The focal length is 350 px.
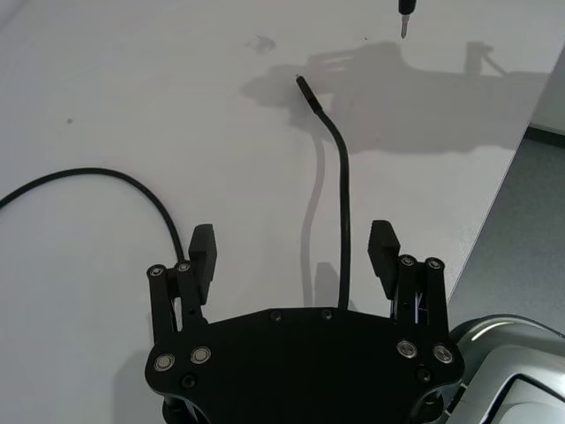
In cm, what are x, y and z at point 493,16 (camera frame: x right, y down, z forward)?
(21.7, -19.7, 35.7)

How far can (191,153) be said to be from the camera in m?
0.284

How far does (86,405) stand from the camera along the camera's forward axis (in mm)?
197

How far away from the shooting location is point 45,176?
286mm

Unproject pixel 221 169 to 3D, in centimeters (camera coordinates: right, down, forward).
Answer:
(-4.9, -3.0, 27.4)

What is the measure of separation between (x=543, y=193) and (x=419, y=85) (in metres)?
0.670

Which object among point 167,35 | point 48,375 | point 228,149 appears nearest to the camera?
point 48,375

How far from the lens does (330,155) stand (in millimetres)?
278

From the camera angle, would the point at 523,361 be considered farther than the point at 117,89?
Yes

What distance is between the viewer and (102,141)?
0.977 feet

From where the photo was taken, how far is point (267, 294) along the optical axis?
22.5 centimetres

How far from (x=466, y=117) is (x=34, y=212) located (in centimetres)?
35.8

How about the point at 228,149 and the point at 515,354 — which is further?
the point at 515,354

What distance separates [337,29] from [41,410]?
39.0 centimetres

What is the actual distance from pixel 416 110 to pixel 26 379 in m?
0.337

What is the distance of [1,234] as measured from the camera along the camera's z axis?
0.866 feet

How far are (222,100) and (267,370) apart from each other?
0.266 metres

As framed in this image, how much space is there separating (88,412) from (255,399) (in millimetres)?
165

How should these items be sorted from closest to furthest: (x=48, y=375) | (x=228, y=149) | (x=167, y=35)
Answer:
(x=48, y=375) → (x=228, y=149) → (x=167, y=35)

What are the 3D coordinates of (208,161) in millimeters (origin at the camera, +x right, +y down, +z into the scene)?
(-60, -36, 279)

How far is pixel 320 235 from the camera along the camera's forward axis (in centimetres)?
24.6

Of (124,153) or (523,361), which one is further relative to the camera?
(523,361)

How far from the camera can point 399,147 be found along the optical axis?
276 millimetres
